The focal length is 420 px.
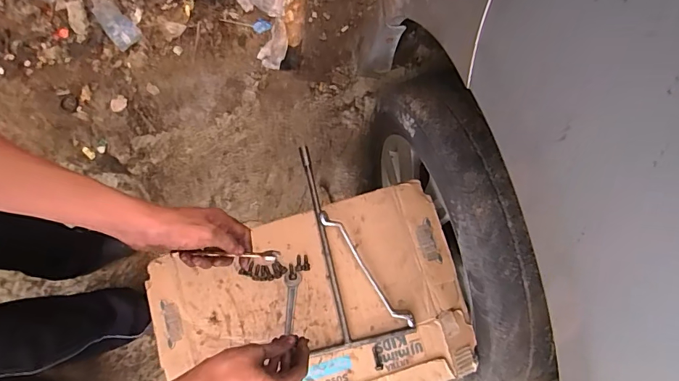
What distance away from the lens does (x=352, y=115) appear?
1.12 metres

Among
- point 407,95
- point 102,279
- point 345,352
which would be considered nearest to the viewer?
point 345,352

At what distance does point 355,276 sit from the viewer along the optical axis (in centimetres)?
61.7

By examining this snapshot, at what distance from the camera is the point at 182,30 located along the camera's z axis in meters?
1.13

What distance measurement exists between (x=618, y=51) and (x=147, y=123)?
3.398ft

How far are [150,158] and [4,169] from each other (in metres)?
0.77

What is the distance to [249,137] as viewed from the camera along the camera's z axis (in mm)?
1096

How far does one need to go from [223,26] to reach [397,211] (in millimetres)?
800

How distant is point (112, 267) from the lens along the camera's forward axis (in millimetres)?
1065

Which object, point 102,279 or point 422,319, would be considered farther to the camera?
point 102,279

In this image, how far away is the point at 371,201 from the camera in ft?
2.07

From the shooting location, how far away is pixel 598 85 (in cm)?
68.0

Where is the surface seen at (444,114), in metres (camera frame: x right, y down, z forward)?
(0.150, -0.110, 0.603)

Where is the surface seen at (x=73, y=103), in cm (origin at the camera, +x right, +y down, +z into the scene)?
(-69.2, -22.6, 109.5)

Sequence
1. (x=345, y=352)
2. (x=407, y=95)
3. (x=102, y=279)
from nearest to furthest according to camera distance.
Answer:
(x=345, y=352) < (x=407, y=95) < (x=102, y=279)

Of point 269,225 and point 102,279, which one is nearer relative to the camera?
point 269,225

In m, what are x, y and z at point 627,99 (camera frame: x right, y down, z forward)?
(0.461, -0.146, 0.673)

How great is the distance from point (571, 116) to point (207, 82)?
2.819ft

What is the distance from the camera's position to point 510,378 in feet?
1.93

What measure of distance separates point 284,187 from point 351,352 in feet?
1.91

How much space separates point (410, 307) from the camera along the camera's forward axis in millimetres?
602

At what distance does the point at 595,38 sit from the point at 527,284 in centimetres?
40.0

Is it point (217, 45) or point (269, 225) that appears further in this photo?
point (217, 45)
